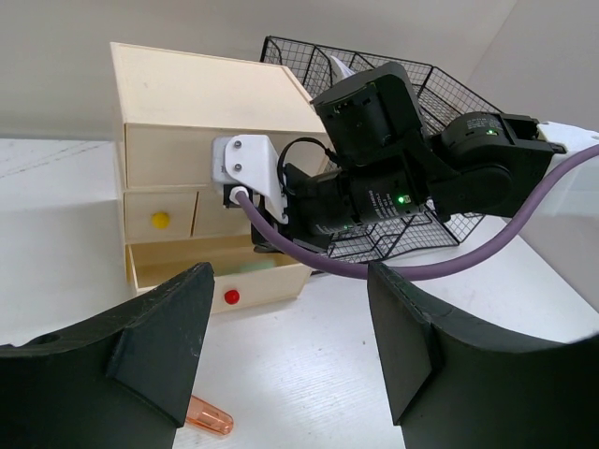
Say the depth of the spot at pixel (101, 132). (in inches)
26.0

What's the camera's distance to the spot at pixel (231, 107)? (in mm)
392

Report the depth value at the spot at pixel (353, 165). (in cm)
28.7

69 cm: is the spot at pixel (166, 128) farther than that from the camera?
no

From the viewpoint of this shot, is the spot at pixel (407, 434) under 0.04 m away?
no

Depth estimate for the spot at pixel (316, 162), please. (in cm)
44.5

